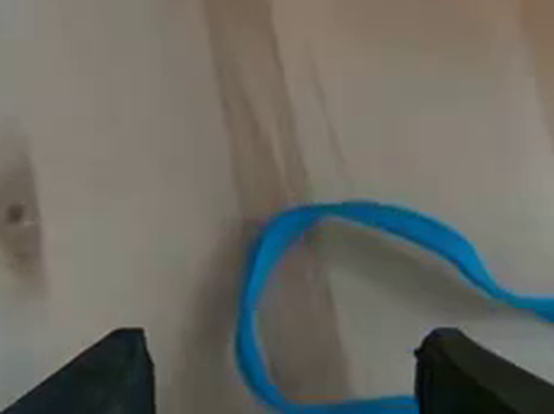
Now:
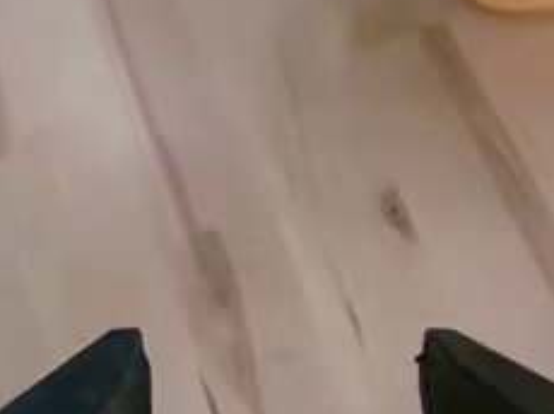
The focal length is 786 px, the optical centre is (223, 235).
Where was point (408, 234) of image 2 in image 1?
[29, 269]
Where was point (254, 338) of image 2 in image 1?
out of view
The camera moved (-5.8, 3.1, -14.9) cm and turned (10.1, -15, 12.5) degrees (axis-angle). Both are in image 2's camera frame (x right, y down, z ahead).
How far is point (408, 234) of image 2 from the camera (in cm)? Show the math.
Match in image 1: (29, 269)
Lens distortion: small
With the camera's turn undone = (29, 269) rotated by (-10.1, 15, -12.5) degrees = (262, 426)
Parallax in y = 426 - 234 = 192 px
Pixels from centre = 426 - 235 = 191 px
Depth = (focal length * move down - pixels from centre * move ahead) / parallax = (786 * 3.1 - 191 * (-14.9)) / 192 = (2436.6 - (-2845.9)) / 192 = 5282.5 / 192 = 27.5 cm
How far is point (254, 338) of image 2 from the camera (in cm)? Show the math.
Match in image 1: out of view, so can't triangulate
Depth by eye: about 27.1 cm
